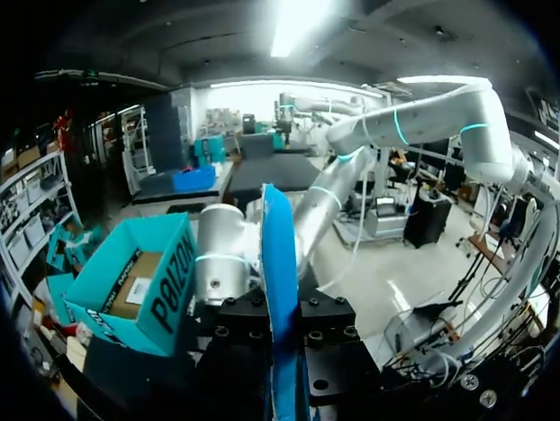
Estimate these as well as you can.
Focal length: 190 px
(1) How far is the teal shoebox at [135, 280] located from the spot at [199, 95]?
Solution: Roughly 6.49 meters.
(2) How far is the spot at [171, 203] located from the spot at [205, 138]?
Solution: Roughly 0.79 meters.
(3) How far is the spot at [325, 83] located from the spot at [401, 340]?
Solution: Roughly 6.56 meters.
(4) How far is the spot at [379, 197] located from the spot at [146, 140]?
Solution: Roughly 4.29 meters.
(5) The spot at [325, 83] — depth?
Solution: Roughly 5.04 meters.
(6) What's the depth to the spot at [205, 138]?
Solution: Roughly 1.69 meters.
